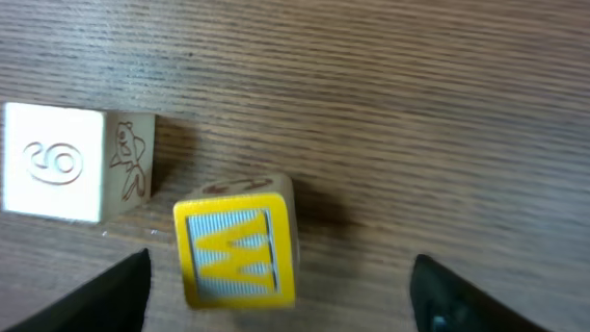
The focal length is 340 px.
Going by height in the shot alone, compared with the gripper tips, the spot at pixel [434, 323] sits lower.
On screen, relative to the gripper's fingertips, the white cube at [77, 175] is higher.
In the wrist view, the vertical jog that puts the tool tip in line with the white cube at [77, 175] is 2.7 centimetres up.
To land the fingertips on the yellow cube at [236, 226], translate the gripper 1.1 centimetres left, 1.9 centimetres up and 0.5 centimetres back.
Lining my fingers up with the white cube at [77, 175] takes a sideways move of 5.4 centimetres left.
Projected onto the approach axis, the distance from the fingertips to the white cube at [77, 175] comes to 0.6 centimetres.
